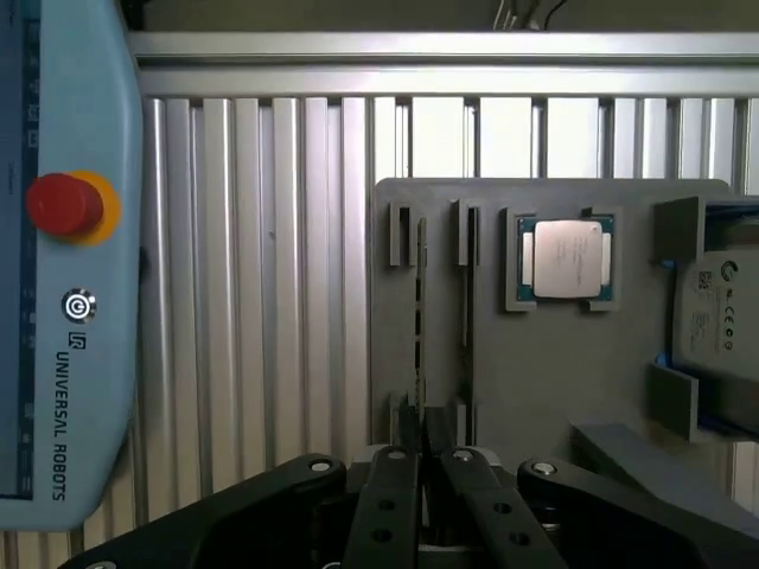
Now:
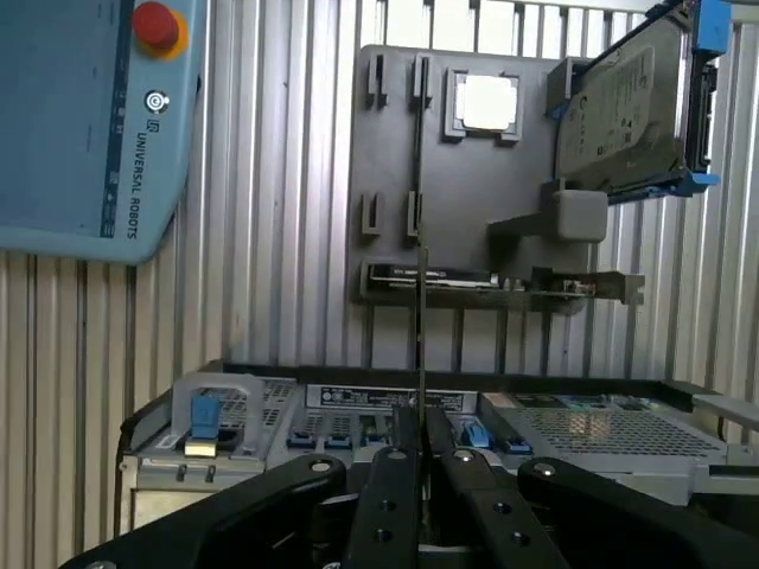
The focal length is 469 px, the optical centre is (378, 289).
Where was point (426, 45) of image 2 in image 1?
[470, 168]
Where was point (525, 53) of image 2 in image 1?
[618, 170]
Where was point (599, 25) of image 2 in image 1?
[729, 119]
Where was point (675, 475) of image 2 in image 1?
out of view
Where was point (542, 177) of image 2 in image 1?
[649, 353]
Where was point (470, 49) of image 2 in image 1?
[535, 169]
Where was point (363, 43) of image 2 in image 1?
[379, 173]
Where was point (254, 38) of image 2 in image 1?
[223, 177]
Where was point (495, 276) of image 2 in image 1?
out of view
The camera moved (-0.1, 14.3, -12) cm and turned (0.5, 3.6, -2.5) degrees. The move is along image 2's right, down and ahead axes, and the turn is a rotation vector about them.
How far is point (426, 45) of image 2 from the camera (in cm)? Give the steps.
Match in image 1: (470, 168)
Lens distortion: small
With the camera's turn undone = (470, 168) rotated by (-0.5, -3.6, 2.5) degrees = (445, 177)
Shift in y = 177 - 45 = 132 px
Pixels from centre = 177 - 289 = -112 px
Depth = (focal length * move down - pixels from centre * move ahead) / shift = (469 * 14.3 - (-112) * (-12)) / 132 = (6706.7 - 1344) / 132 = 5362.7 / 132 = 40.6 cm
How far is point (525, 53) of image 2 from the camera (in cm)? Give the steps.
Match in image 1: (618, 170)
Lens distortion: small
With the camera's turn undone = (618, 170) rotated by (-0.5, -3.6, 2.5) degrees = (586, 187)
Shift in y = 187 - 53 = 134 px
Pixels from centre = 187 - 289 = -102 px
Depth = (focal length * move down - pixels from centre * move ahead) / shift = (469 * 14.3 - (-102) * (-12)) / 134 = (6706.7 - 1224) / 134 = 5482.7 / 134 = 40.9 cm
